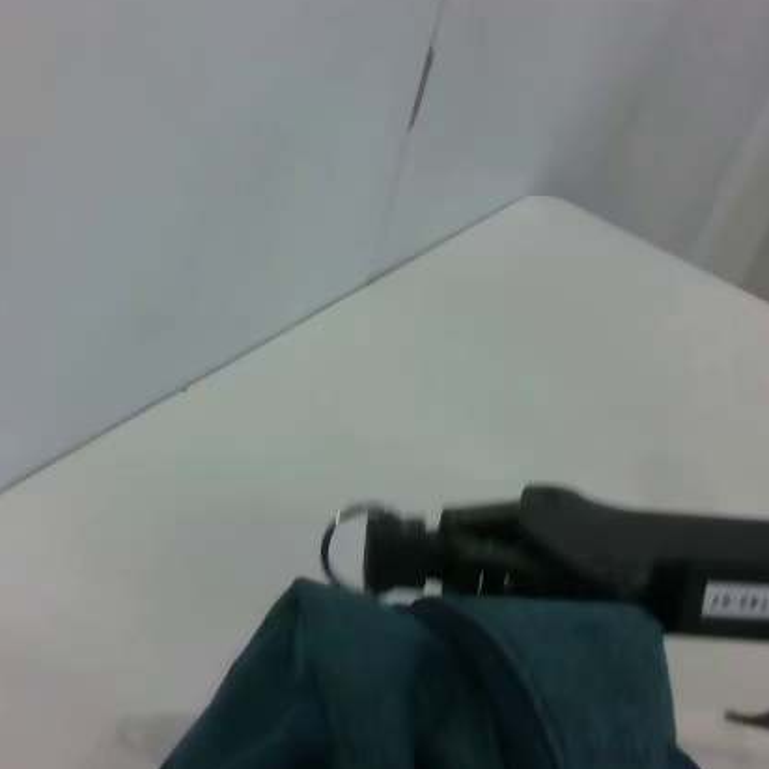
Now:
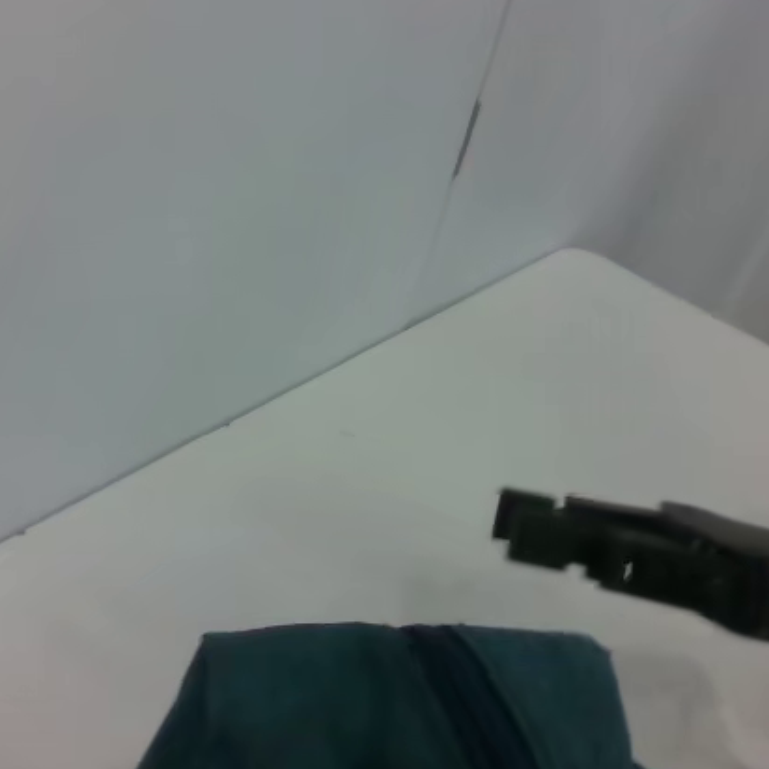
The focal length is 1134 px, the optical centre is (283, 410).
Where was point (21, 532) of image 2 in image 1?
out of view
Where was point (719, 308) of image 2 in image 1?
[694, 249]
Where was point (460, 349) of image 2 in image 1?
[424, 304]
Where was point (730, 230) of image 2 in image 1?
[702, 169]
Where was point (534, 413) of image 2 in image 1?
[500, 366]
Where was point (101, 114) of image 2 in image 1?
[28, 79]
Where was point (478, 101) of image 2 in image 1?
[431, 49]
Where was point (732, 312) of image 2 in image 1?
[707, 252]
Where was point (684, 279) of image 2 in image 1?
[656, 221]
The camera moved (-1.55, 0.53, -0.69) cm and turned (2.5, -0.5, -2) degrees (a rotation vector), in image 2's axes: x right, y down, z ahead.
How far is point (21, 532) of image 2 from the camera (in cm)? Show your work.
In image 1: out of view, so can't triangulate
Estimated depth ≈ 50.5 cm
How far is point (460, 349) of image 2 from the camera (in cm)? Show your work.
In image 1: (424, 304)
Lens distortion: small
Without the rotation = (424, 304) rotated by (-2.5, 0.5, 2) degrees = (436, 359)
Parallax in x = 436 − 460 = -24 px
Pixels from centre = 436 − 283 = 153 px
Depth = (focal length × move right − pixels from centre × move ahead) ÷ parallax = (1134 × (-1.55) − 153 × (-0.69)) ÷ (-24) = (-1757.7 − (-105.57)) ÷ (-24) = -1652.13 ÷ (-24) = 68.8 cm
